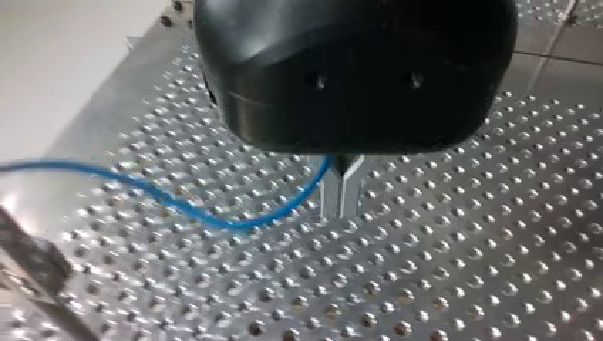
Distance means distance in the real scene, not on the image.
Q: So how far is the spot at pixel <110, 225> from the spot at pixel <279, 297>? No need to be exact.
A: 12 centimeters.
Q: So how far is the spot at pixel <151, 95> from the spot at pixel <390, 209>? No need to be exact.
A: 22 centimeters.
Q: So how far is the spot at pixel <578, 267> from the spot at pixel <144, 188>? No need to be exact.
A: 29 centimeters.
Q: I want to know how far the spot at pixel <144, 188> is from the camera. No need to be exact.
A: 30 centimeters.
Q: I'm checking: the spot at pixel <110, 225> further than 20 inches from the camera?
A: No.
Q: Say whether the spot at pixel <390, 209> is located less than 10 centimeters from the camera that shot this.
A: No.
